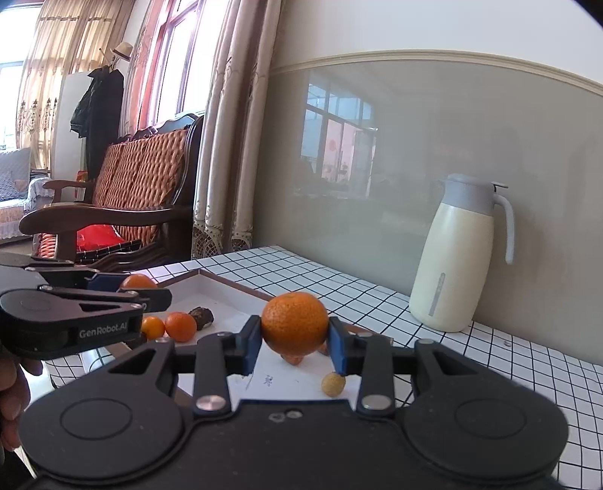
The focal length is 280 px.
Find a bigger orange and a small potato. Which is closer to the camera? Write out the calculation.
Bigger orange: at (294, 319), depth: about 13.2 cm
Small potato: at (334, 383), depth: about 28.1 cm
Comparison: 13.2 < 28.1
Closer to the camera: bigger orange
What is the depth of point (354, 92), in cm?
61.5
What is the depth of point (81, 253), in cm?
76.3
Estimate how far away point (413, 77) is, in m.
0.51
